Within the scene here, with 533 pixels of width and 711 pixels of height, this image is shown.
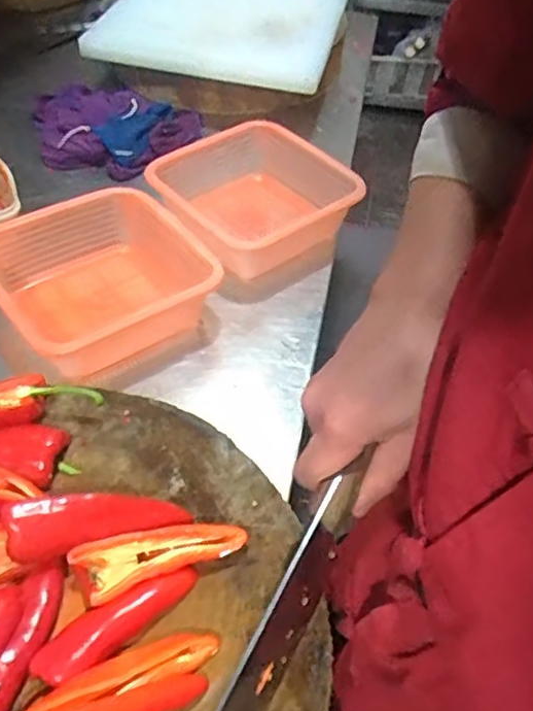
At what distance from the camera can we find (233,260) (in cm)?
72.8

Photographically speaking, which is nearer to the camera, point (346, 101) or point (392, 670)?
point (392, 670)

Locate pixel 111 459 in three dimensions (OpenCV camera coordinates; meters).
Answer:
(-0.125, 0.084, 0.525)

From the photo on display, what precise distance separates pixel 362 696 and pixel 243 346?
37.3cm

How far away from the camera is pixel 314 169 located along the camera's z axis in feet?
2.919

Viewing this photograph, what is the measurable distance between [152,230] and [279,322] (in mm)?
196

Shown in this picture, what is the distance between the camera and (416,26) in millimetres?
2437

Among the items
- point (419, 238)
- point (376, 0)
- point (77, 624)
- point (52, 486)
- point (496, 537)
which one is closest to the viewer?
point (496, 537)

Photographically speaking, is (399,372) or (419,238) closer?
(399,372)

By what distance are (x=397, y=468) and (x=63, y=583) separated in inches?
9.98

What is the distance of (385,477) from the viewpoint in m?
0.364

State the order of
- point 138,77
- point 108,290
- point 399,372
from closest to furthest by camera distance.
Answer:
point 399,372, point 108,290, point 138,77

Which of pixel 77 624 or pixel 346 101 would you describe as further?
pixel 346 101

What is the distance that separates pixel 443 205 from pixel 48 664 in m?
0.375

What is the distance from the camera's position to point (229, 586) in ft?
1.505

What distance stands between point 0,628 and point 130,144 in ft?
2.256

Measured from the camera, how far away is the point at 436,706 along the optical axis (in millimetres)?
349

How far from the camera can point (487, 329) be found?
0.904 feet

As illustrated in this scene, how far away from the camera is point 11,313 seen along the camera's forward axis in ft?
2.182

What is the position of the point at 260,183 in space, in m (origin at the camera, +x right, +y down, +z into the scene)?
(-0.008, -0.237, 0.898)

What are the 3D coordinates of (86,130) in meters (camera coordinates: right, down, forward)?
(-0.254, -0.319, 0.925)

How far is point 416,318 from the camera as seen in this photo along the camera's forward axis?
0.356 m

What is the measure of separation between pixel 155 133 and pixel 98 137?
0.081 m
